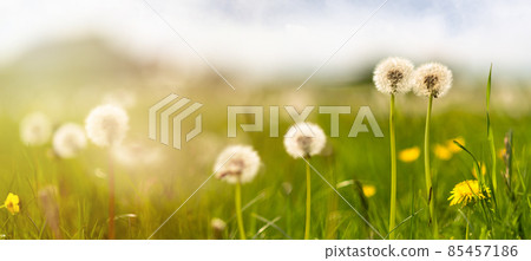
How long is the yellow dandelion flower at pixel (467, 193)? Use cm. Digits only.

4.2

